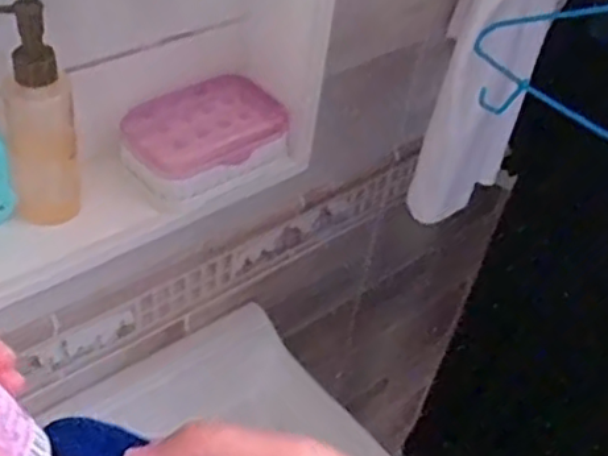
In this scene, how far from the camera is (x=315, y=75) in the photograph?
1.941 feet

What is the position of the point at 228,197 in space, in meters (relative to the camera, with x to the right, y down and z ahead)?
(-0.057, -0.024, 0.609)

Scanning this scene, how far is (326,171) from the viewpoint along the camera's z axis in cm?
90.3

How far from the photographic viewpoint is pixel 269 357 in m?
0.881

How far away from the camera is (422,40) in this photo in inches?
33.19

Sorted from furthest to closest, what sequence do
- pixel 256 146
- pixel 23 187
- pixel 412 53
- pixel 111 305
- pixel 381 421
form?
pixel 381 421
pixel 412 53
pixel 111 305
pixel 256 146
pixel 23 187

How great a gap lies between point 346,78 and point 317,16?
1.025 feet

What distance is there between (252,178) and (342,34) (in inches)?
11.62

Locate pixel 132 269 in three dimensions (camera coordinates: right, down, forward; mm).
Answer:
(-164, 40, 758)

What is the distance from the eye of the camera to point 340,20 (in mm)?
840

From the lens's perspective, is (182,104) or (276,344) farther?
(276,344)

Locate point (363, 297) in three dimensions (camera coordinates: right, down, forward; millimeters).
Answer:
(88, 103, 1194)

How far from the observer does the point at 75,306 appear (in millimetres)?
728

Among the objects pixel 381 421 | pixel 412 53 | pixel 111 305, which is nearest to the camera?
pixel 111 305

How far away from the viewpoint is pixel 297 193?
886 millimetres

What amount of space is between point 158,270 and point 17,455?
0.522 meters

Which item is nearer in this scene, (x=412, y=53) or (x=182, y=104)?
(x=182, y=104)

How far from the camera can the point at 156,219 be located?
0.586 metres

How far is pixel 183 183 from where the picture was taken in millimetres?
583

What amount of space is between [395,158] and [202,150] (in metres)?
0.408

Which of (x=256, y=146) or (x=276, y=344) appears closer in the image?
(x=256, y=146)

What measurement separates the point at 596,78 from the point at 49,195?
43.0cm

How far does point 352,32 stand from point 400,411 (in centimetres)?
63.8
